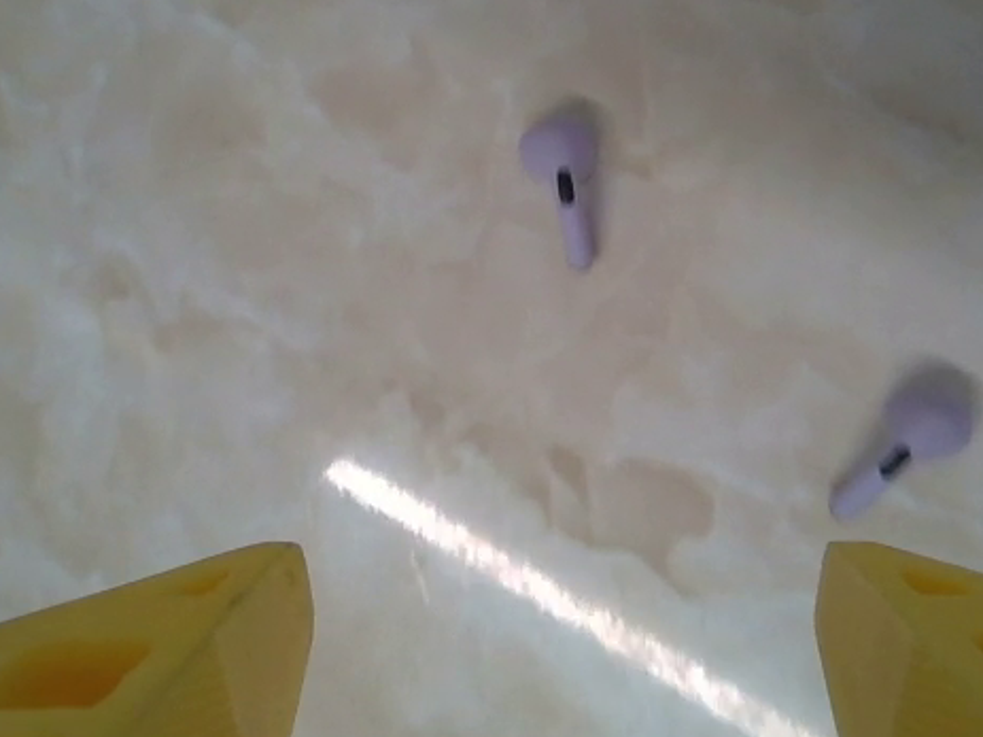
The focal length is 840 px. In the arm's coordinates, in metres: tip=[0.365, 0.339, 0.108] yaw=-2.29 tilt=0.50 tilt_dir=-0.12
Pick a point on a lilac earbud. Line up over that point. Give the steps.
Lilac earbud: at (561, 143)
Spot straight below the gripper: (687, 410)
Offset right in the picture ~ -0.026 m
Offset up in the picture ~ 0.058 m
Picture right, in the arm's axes = (cos(yaw), sin(yaw)) = (cos(-2.29), sin(-2.29)) = (-0.659, -0.752)
Picture up, in the arm's axes = (-sin(yaw), cos(yaw)) = (0.752, -0.659)
Move = offset right * picture right + offset up * picture up = -0.026 * (-0.659, -0.752) + 0.058 * (0.752, -0.659) = (0.061, -0.019) m
Target = tip + move = (0.365, 0.339) + (0.061, -0.019) = (0.426, 0.320) m
Distance to move = sqrt(0.061**2 + (-0.019)**2) = 0.064 m
Already lined up (within 0.02 m)? 0.064 >= 0.02, so no
